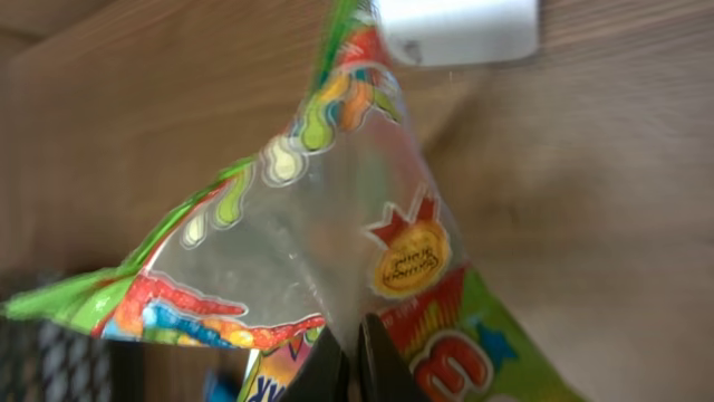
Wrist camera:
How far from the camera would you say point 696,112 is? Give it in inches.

Roughly 7.6 in

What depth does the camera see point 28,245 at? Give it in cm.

Roughly 66.9 cm

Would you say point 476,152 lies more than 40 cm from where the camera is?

No

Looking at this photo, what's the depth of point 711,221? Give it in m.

Roughly 0.193 m

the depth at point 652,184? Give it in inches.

Roughly 8.0 in

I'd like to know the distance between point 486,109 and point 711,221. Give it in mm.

Roughly 136 mm

